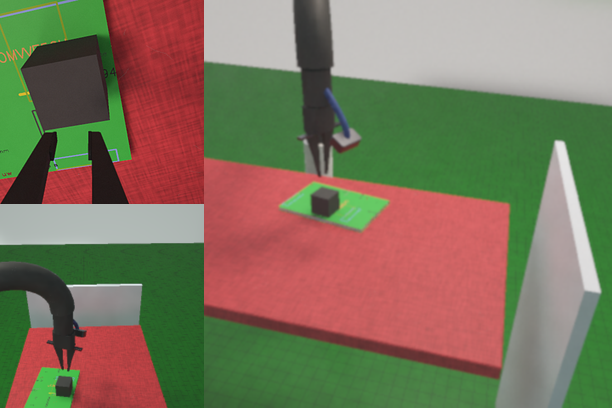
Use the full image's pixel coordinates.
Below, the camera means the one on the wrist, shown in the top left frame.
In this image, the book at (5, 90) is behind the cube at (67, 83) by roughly 5.7 centimetres.
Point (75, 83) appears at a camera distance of 16.0 centimetres.
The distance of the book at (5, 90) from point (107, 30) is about 10.6 centimetres.
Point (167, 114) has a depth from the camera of 24.5 centimetres.
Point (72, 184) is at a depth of 29.2 centimetres.
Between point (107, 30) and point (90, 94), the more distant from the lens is point (107, 30).
